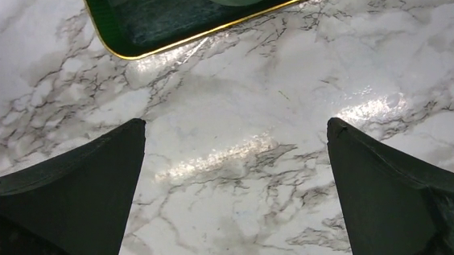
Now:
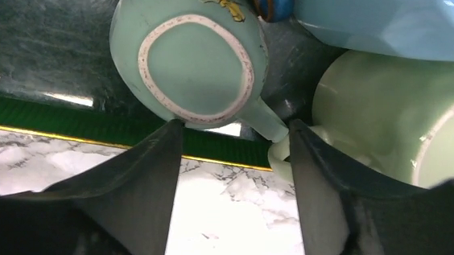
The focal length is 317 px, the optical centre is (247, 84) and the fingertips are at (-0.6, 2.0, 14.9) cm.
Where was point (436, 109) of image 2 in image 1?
out of view
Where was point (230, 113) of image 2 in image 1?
out of view
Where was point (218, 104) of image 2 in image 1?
out of view
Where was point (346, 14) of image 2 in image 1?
out of view
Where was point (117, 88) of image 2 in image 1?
[201, 2]
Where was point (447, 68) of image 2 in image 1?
out of view
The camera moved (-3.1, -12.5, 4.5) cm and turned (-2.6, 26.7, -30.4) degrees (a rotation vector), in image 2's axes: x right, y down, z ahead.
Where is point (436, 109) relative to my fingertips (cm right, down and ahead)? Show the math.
Same point in image 1: out of view, so can't triangulate
Estimated depth: about 13.3 cm
Right of the camera = (x - centre x) * depth / focal length = (436 - 247) * 13.3 / 317 = 7.9 cm
Down from the camera = (y - centre y) * depth / focal length = (109 - 84) * 13.3 / 317 = 1.0 cm
Offset = (right, down, depth) - fingertips = (7.9, 1.0, 13.3) - (-0.6, 2.0, 14.9) = (8.5, -1.0, -1.6) cm
Between the fingers? no
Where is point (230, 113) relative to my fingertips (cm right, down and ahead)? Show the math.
Same point in image 1: out of view, so can't triangulate
Estimated depth: about 13.5 cm
Right of the camera = (x - centre x) * depth / focal length = (230 - 247) * 13.5 / 317 = -0.7 cm
Down from the camera = (y - centre y) * depth / focal length = (113 - 84) * 13.5 / 317 = 1.2 cm
Offset = (right, down, depth) - fingertips = (-0.7, 1.2, 13.5) - (-0.6, 2.0, 14.9) = (-0.1, -0.8, -1.4) cm
Between the fingers? maybe
